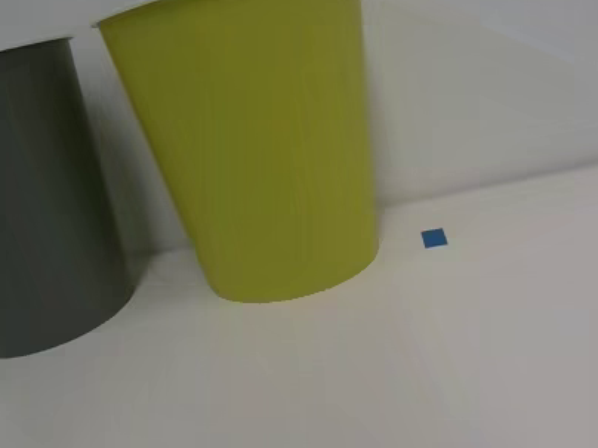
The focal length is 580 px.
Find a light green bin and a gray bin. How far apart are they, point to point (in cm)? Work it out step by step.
Light green bin: pixel (258, 132), depth ~ 40.5 cm
Gray bin: pixel (17, 204), depth ~ 44.0 cm
Offset across the image ~ 18.9 cm
Depth offset = 44.0 - 40.5 = 3.5 cm
Straight-line distance = sqrt(offset across the image**2 + depth offset**2) = sqrt(18.9**2 + 3.5**2) = 19.2 cm
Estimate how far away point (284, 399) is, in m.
0.350
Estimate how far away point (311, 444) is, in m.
0.309
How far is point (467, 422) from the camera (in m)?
0.295
